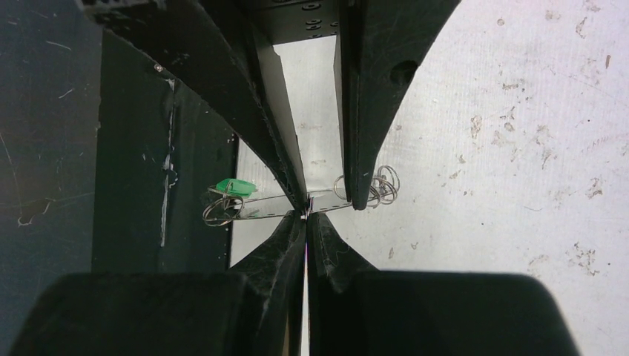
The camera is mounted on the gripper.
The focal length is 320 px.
- depth to the spot at (47,175): 31.2 cm
- Euclidean the spot at (402,57)–the spot at (560,254): 34.1 cm
- depth reading for the spot at (590,153): 31.0 cm
- spatial distance the spot at (47,175) to the spot at (296,67): 26.5 cm
- depth at the spot at (402,57): 8.0 cm
